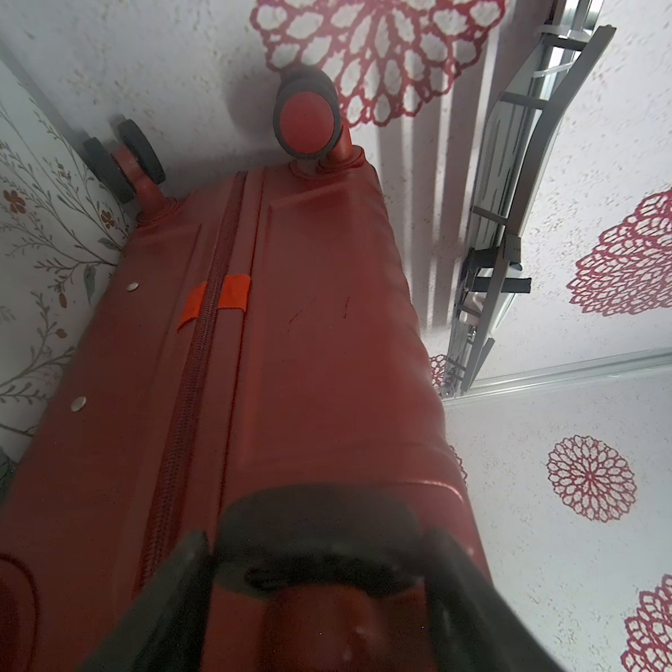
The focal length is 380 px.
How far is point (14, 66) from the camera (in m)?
0.279
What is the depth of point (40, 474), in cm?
20.2
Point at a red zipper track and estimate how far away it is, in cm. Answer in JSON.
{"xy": [167, 505], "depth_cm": 16.8}
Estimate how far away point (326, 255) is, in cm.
25.2
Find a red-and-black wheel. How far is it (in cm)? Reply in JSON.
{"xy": [308, 106], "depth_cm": 29.9}
